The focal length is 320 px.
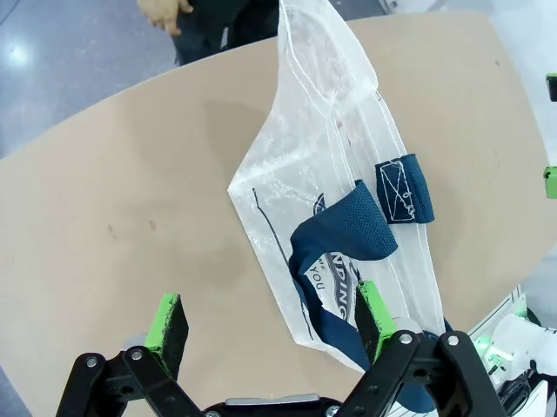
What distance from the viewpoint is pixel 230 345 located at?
40.5cm

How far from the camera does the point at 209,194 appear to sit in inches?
15.94

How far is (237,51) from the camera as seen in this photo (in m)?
0.41

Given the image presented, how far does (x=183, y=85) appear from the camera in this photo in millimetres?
400

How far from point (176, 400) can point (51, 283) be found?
40.8cm

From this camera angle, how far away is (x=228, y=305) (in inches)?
16.00

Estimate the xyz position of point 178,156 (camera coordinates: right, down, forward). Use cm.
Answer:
(-13.0, -7.3, 39.8)

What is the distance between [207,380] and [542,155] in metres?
0.83

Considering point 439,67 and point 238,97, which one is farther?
point 439,67

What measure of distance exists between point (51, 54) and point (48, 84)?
0.575ft

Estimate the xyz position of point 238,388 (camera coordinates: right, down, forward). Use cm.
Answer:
(-5.7, 25.6, 40.5)

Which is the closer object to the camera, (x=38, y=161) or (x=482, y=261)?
(x=38, y=161)

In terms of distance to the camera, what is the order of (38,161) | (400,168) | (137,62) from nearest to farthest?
(400,168) → (38,161) → (137,62)

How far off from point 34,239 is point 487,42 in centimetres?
93.4

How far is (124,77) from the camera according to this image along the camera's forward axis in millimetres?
1217

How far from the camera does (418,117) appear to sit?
1.541 feet

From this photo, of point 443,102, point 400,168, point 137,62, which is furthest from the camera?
point 137,62

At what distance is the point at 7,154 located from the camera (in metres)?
1.08

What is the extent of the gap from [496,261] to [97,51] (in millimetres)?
1680

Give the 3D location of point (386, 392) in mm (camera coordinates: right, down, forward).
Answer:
(30, 49, 73)

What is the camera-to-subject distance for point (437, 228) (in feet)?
1.55

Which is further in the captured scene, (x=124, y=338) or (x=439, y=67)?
(x=439, y=67)

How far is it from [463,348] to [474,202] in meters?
0.50
